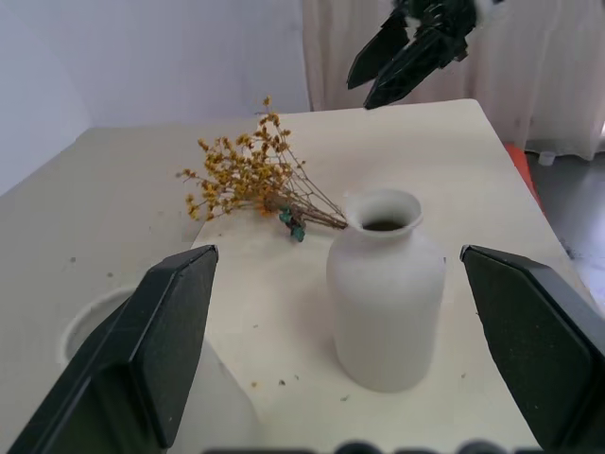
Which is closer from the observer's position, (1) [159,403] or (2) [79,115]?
(1) [159,403]

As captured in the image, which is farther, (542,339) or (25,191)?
(25,191)

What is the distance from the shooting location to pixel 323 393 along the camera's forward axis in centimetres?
27.8

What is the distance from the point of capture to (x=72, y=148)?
749mm

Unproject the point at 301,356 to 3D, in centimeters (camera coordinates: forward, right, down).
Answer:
(30.5, -0.2, 10.4)

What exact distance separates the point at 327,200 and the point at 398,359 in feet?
0.832

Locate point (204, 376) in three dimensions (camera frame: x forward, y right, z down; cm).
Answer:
(18.6, -5.0, 7.4)

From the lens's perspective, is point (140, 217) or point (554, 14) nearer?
point (140, 217)

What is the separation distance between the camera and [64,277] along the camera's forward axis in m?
0.426

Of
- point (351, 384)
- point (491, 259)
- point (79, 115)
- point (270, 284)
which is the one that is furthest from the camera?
point (79, 115)

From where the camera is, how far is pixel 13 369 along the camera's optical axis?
1.100 feet

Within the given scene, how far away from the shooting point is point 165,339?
0.225ft

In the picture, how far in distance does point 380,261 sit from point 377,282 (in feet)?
0.040

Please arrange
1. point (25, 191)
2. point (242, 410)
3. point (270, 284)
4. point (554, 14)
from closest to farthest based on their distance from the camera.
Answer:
point (242, 410) < point (270, 284) < point (25, 191) < point (554, 14)

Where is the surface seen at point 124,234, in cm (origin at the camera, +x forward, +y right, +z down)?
(48.0, -23.2, 0.7)

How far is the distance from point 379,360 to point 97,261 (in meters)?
0.356

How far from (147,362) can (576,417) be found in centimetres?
7.3

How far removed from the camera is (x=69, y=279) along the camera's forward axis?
1.387 ft

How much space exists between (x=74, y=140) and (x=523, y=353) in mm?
881

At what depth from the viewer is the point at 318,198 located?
47.3 centimetres

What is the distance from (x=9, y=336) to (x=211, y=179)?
302 mm

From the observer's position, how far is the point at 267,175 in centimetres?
42.6

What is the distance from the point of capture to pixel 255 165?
42.9 centimetres
